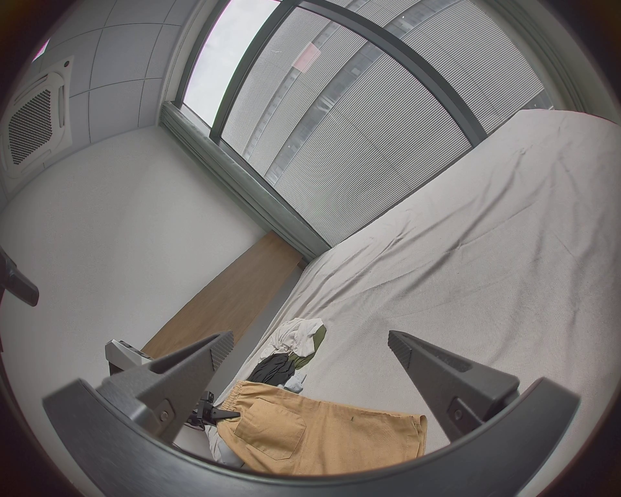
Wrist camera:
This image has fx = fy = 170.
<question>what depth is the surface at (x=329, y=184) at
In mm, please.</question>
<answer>roughly 1227 mm</answer>
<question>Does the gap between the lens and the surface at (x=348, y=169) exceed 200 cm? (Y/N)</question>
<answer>N</answer>
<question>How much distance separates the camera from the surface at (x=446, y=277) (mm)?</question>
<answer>roughly 320 mm</answer>
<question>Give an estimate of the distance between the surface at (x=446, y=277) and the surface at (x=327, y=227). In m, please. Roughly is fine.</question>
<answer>roughly 1.15 m</answer>
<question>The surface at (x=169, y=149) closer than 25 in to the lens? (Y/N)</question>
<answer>N</answer>
